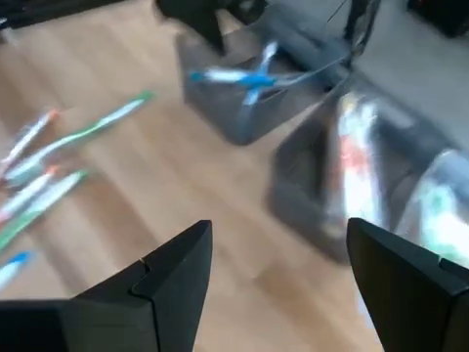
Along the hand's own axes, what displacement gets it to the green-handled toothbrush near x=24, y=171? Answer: 0.251 meters to the left, 0.054 meters down, 0.212 meters forward
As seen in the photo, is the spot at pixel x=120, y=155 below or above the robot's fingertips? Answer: above
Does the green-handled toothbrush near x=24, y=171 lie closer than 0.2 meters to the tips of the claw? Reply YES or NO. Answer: NO
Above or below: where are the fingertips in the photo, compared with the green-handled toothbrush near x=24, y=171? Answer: below
